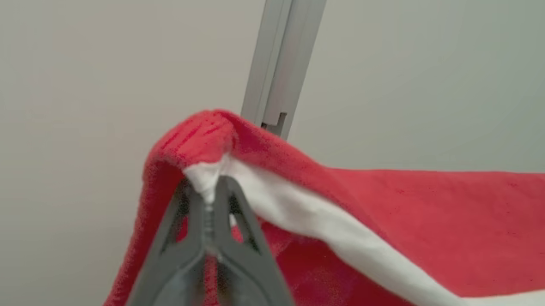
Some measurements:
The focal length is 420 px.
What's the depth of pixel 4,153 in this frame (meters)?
0.203

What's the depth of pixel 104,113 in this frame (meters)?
0.231

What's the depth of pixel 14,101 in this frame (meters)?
0.197

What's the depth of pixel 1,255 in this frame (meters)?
0.220

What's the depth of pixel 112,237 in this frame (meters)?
0.261

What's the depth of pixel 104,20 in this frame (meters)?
0.222

